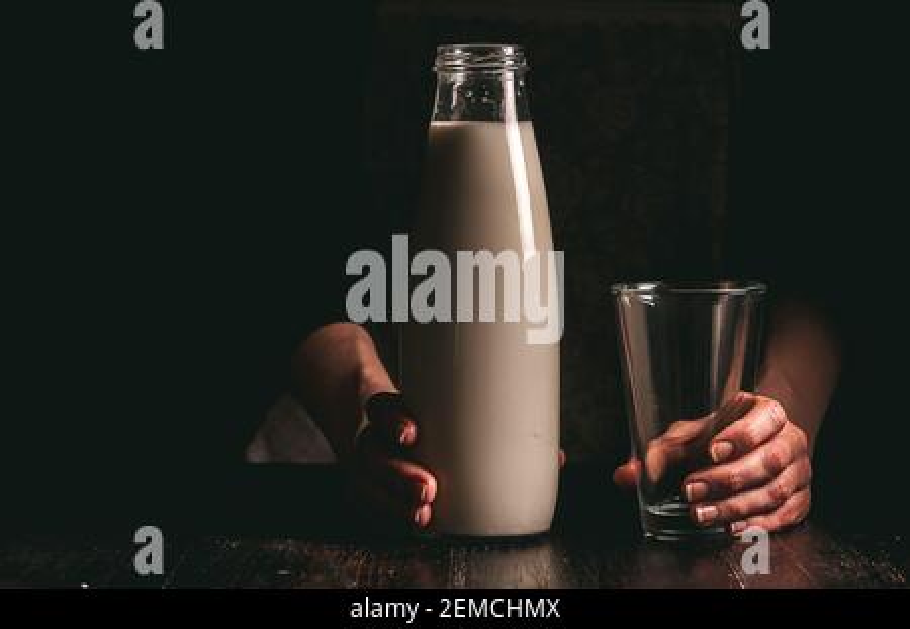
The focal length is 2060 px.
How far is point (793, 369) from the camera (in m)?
1.587
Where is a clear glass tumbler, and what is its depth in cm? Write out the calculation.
Location: (682, 383)
Endpoints: (660, 538), (698, 284)
Span in the image = sqrt((698 - 660)^2 + (538 - 284)^2) = 257 px
Physical span: about 13.8 cm
Depth = focal length * physical span / span in the image = 2060 * 13.8 / 257 = 110.6 cm
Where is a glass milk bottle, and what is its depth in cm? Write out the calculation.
Location: (488, 304)
Endpoints: (480, 45), (492, 534)
Span in the image = sqrt((492 - 480)^2 + (534 - 45)^2) = 489 px
Physical span: about 26.8 cm
Depth = focal length * physical span / span in the image = 2060 * 26.8 / 489 = 112.9 cm
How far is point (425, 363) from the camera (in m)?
1.130
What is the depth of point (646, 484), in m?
1.127
